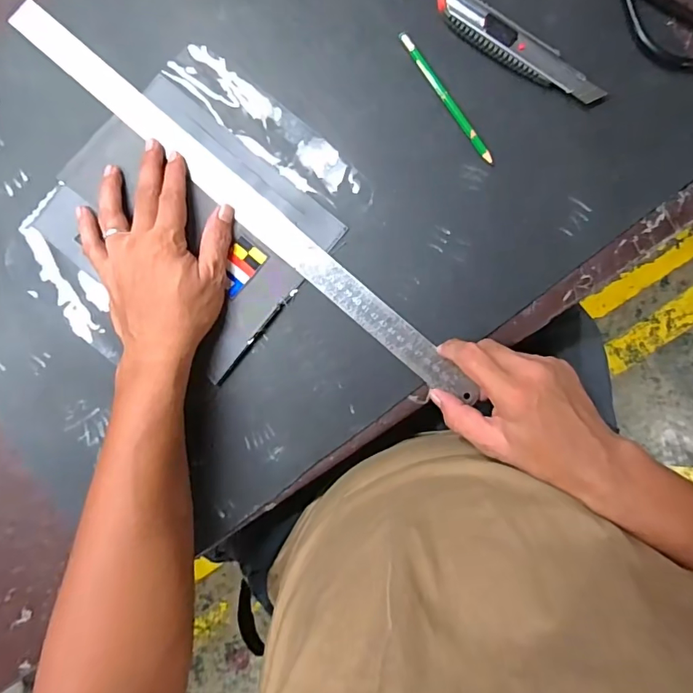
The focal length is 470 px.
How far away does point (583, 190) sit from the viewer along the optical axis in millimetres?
382

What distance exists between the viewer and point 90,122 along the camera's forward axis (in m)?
0.410

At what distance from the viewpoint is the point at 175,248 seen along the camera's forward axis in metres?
0.374

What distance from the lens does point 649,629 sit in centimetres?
25.6

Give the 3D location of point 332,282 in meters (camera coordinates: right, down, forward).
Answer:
(-0.011, -0.059, 0.406)

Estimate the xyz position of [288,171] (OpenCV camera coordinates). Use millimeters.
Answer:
(-51, -157, 403)

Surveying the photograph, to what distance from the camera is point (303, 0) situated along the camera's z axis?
1.264 ft

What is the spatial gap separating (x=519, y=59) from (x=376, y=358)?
287mm

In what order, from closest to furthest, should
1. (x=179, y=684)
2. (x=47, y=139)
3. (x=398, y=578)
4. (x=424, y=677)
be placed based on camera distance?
(x=424, y=677)
(x=398, y=578)
(x=179, y=684)
(x=47, y=139)

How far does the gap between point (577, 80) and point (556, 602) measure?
0.386 m

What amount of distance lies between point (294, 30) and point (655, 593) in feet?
1.607

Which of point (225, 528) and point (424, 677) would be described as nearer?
point (424, 677)

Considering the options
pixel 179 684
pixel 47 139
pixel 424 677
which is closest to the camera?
pixel 424 677

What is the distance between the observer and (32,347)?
442mm

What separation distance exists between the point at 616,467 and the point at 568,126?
276 millimetres

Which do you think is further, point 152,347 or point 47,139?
point 47,139

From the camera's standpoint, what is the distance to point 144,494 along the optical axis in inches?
14.48

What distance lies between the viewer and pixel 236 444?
0.433 m

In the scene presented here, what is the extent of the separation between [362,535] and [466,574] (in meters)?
0.080

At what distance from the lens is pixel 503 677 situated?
0.849 feet

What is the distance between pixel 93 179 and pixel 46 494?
0.897 ft

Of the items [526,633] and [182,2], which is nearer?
[526,633]

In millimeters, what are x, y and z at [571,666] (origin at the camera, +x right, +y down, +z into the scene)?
(112, 154, 251)
